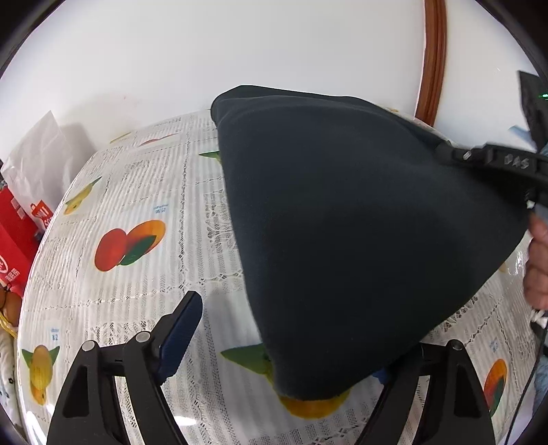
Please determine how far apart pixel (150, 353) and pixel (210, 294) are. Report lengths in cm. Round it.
Between pixel (150, 353) and pixel (210, 294), the distance is 7 cm.
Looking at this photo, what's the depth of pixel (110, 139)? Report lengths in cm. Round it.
Measured from the camera, pixel (110, 139) is 37 cm away.
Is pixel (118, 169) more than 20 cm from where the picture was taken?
yes
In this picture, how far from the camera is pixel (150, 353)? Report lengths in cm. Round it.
In camera coordinates, pixel (150, 353) has a depth of 6 cm.
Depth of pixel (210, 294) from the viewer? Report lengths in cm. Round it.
From where the picture was taken, pixel (210, 294) is about 14 cm away.
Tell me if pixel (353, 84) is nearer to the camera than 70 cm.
yes
